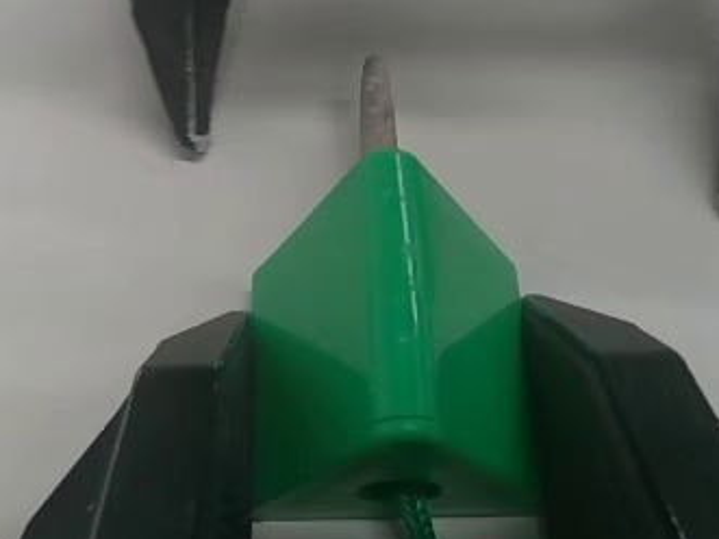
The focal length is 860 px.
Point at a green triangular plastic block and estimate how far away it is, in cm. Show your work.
Pixel: (387, 301)
Edge pixels: (388, 150), (396, 489)
Apparent size = √((396 − 388)² + (489 − 150)²) = 339 px
True size ≈ 3.3 cm
Distance = focal length × true size / apparent size = 860 × 3.3 / 339 = 8.4 cm
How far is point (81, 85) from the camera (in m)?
0.12
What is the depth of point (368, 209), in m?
0.08
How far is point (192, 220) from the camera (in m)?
0.11
